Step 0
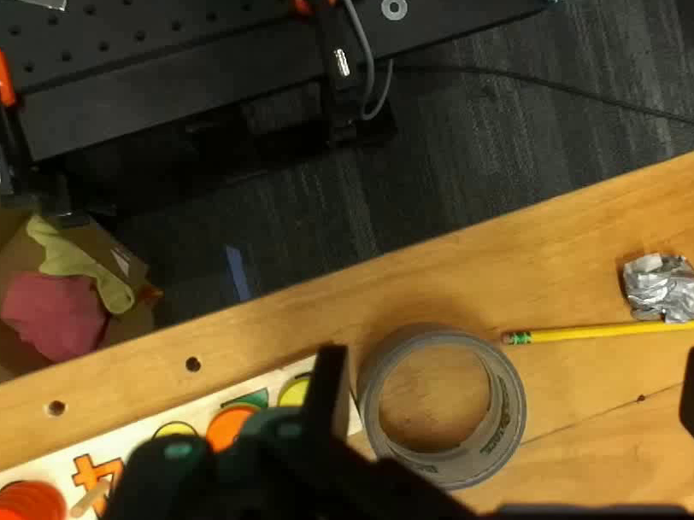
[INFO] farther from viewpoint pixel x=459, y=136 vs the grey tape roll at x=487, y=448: pixel x=459, y=136
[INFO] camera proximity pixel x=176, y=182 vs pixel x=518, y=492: pixel x=518, y=492
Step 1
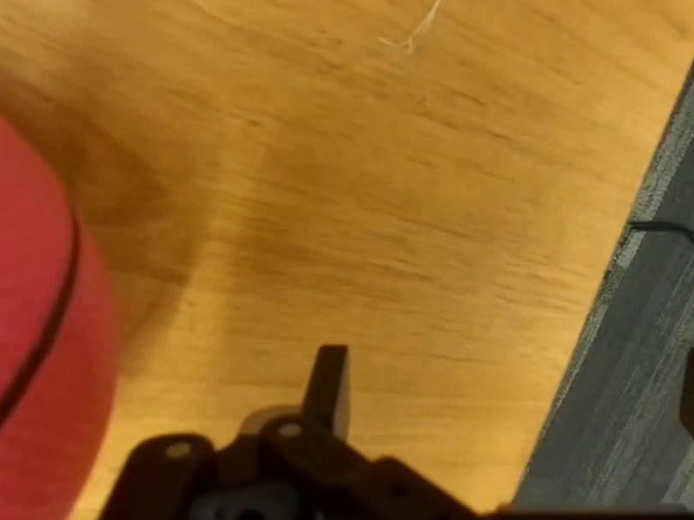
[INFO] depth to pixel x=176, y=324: 0.191m
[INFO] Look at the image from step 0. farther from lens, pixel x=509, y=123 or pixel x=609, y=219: pixel x=509, y=123
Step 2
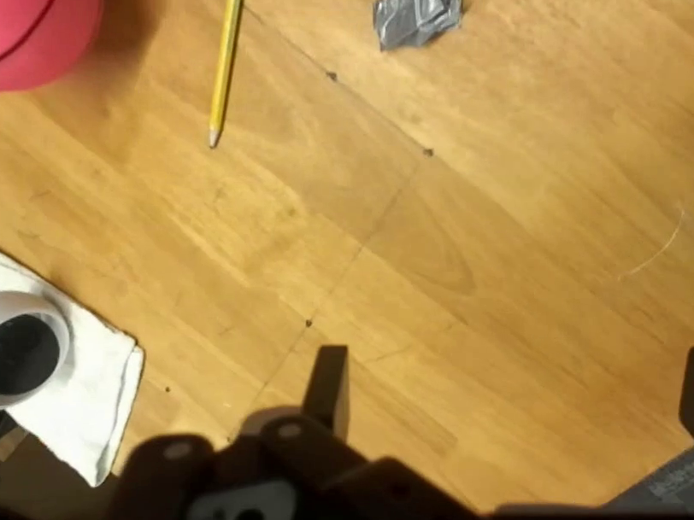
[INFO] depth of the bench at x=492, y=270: 0.368m
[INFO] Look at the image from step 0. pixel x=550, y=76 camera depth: 1.316m
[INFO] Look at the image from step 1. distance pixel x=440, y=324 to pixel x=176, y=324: 0.088m
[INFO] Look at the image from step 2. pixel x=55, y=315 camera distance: 0.518m
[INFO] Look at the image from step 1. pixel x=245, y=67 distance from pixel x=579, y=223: 0.129m
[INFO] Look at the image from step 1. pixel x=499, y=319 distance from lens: 0.227m
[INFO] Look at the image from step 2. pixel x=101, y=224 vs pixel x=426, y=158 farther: pixel x=101, y=224
